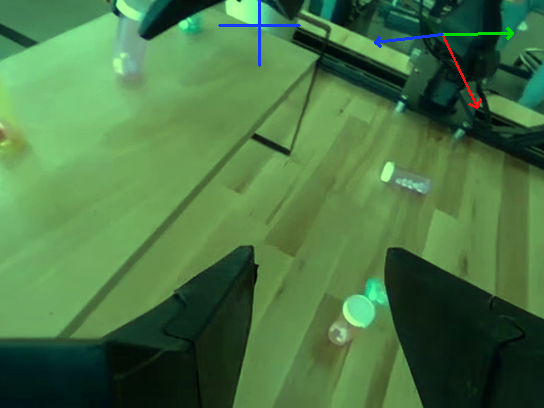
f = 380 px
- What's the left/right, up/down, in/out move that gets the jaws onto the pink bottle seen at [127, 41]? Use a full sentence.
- To touch the pink bottle seen at [127, 41], the robot must shift its gripper 14.4 centimeters to the left, 7.1 centimeters up and 23.3 centimeters forward.
